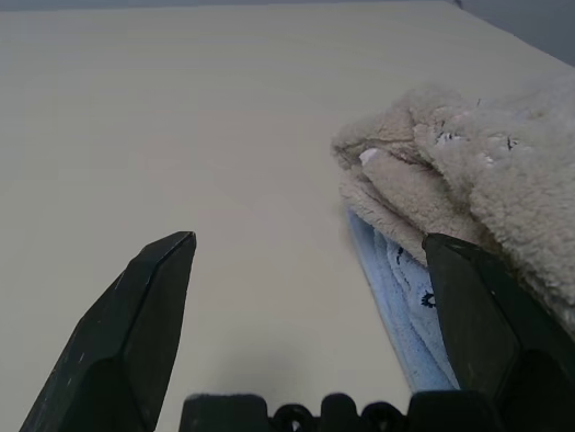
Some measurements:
[INFO] estimated depth of pixel (250, 251) (inches): 9.1
[INFO] camera-to-pixel (467, 353) distance (inches): 3.8
[INFO] farthest of pixel (564, 26) and pixel (62, 274): pixel (564, 26)
[INFO] range pixel (467, 353) to pixel (250, 251) (inches): 5.7
[INFO] depth to pixel (324, 243) (inches): 9.3
[INFO] estimated depth of pixel (440, 419) (inches): 2.5
[INFO] pixel (545, 152) depth (inches): 4.1
[INFO] pixel (324, 243) → pixel (545, 152) length (inches): 5.6
